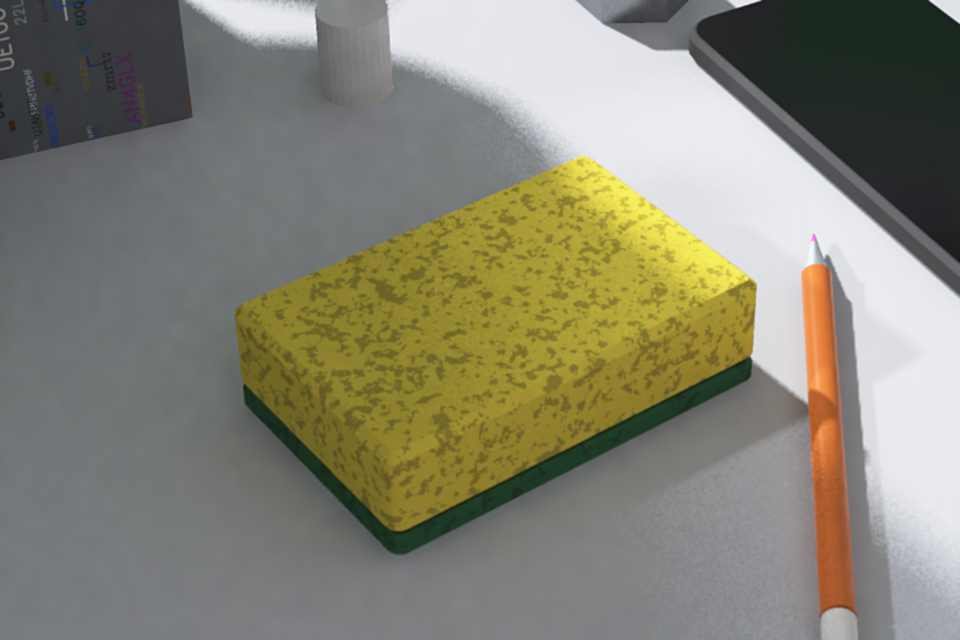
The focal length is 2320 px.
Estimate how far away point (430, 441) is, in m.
0.48
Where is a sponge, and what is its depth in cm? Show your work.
Position in the image: (493, 349)
Endpoints: (287, 447), (700, 240)
Size in pixels = sqrt((700 - 287)^2 + (447 - 240)^2) = 462 px
Actual size: about 10.6 cm
Depth = focal length * actual size / size in pixels = 2320 * 10.6 / 462 = 53.2 cm
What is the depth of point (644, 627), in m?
0.48
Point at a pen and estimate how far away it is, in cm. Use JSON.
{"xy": [827, 453], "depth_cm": 50.7}
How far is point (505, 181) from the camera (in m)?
0.60
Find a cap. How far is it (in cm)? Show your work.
Position in the image: (354, 51)
Endpoints: (318, 55), (390, 51)
Size in pixels = sqrt((390 - 318)^2 + (55 - 51)^2) = 72 px
Actual size: about 1.9 cm
Depth = focal length * actual size / size in pixels = 2320 * 1.9 / 72 = 61.2 cm
